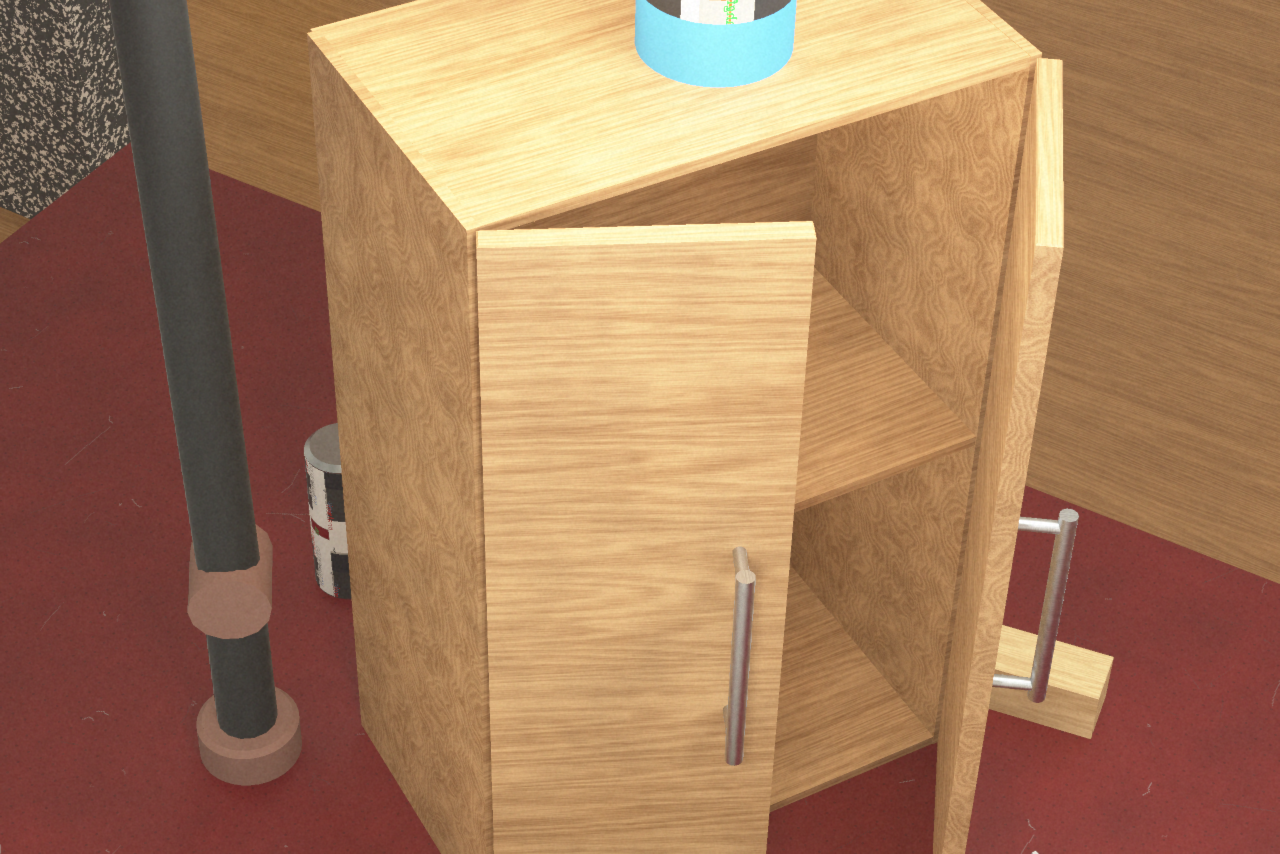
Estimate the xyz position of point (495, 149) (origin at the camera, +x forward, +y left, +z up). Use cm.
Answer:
(133.4, 7.5, 14.5)

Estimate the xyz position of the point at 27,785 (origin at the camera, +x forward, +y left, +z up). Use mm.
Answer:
(1744, 418, -245)

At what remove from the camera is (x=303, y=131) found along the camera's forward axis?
370.6 cm

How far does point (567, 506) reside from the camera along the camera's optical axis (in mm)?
1395

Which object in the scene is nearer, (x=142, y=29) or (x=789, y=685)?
(x=142, y=29)

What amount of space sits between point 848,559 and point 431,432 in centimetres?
47.1

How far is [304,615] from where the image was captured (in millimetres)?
1869

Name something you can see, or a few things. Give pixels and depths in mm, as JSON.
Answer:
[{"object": "block", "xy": [1066, 687], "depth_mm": 1773}]

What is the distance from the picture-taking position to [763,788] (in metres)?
1.565

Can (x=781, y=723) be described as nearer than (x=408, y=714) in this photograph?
No

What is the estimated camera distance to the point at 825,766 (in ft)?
5.777

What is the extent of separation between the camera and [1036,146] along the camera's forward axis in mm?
1347

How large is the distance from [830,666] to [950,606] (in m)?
0.159

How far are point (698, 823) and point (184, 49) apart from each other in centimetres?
56.8

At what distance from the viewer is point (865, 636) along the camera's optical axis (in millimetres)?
1830

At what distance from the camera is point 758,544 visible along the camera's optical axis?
1425 mm

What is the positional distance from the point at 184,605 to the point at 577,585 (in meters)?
0.532

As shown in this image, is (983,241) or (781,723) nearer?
(983,241)
